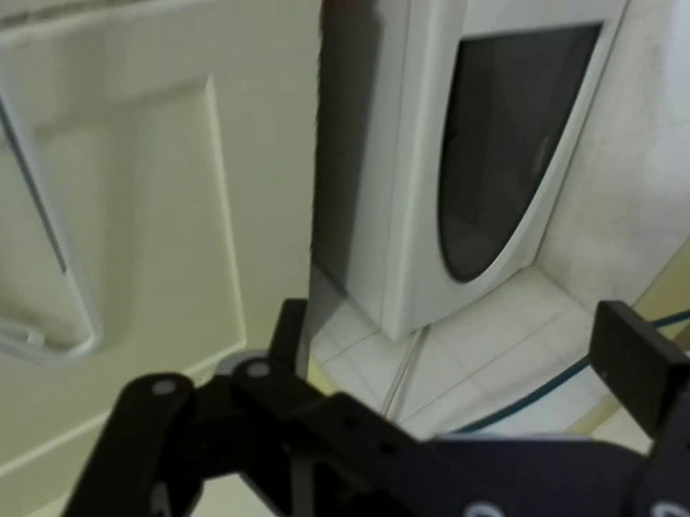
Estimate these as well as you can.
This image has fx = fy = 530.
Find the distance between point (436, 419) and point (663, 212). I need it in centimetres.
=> 31.5 centimetres
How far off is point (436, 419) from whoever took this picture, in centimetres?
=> 57.0 centimetres
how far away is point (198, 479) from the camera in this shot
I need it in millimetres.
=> 113 millimetres
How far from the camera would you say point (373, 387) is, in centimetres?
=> 59.7 centimetres
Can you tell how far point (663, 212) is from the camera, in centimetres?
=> 52.6 centimetres
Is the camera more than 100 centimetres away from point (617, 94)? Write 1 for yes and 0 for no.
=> 0
